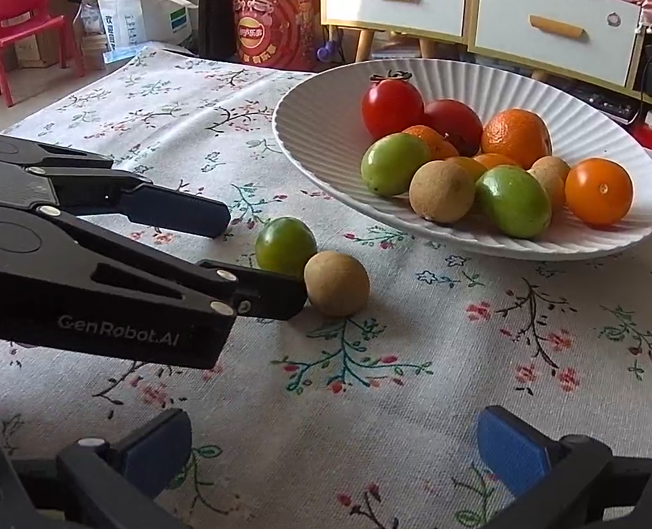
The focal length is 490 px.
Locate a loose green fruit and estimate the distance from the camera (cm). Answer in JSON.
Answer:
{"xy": [285, 245], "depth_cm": 20.1}

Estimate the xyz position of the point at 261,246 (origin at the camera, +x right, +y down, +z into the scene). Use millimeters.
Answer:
(-27, -8, 205)

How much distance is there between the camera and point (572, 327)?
0.18 metres

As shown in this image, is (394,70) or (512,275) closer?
(512,275)

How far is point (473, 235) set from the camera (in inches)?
7.41

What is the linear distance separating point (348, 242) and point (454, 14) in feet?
3.27

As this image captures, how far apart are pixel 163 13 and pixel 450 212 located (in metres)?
1.59

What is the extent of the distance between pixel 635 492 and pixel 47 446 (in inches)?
7.04

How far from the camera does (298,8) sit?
126.3 cm

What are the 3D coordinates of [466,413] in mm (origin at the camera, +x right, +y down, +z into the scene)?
(47, 49, 154)

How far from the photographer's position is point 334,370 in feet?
0.56

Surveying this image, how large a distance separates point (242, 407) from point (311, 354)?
0.107 feet

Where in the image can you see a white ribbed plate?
[311, 151]

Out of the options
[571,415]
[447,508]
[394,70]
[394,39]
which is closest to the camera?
[447,508]

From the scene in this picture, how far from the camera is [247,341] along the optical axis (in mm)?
185

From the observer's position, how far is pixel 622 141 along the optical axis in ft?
0.81

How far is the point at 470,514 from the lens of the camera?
0.13 m

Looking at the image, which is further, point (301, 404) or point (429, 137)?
point (429, 137)

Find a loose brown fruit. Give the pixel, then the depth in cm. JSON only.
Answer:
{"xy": [336, 284], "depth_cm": 18.1}

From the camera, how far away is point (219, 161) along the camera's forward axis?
0.956 ft
